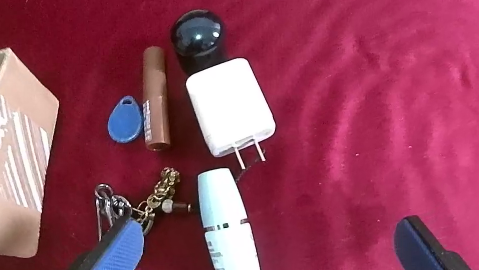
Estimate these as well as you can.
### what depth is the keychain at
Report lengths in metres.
Depth: 0.180 meters.

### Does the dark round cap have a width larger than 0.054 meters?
no

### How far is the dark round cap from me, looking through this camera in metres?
Estimated at 0.187 meters.

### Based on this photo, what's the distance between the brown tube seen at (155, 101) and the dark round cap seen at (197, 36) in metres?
Estimated: 0.051 meters.

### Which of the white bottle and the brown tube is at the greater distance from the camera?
That would be the brown tube.

